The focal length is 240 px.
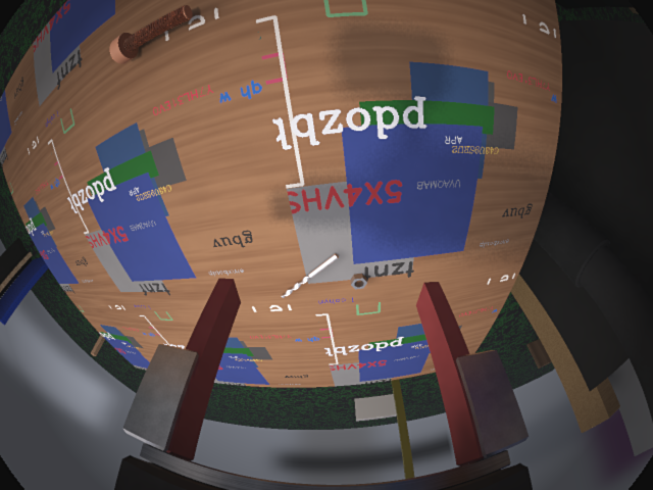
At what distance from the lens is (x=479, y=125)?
135 mm

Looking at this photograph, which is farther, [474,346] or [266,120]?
[474,346]

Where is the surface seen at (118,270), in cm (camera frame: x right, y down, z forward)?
(-24.8, 3.0, 21.3)

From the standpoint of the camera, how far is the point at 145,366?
0.380 m

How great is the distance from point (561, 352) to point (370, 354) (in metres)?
1.384

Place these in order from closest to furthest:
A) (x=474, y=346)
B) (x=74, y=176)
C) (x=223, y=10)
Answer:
(x=223, y=10), (x=74, y=176), (x=474, y=346)

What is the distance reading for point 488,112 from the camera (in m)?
0.129

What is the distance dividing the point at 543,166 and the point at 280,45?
9.12 inches

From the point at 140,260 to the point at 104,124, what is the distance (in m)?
0.144

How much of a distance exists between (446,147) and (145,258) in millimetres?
291

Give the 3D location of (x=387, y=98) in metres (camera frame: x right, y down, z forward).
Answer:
(0.038, -0.092, 0.130)

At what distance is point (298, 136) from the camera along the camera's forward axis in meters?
0.145

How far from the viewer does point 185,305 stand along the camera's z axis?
24.3cm

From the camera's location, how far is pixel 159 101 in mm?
122

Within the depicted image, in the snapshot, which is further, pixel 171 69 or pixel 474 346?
pixel 474 346

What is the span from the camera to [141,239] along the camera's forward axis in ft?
0.619

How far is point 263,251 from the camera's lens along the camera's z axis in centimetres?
19.8
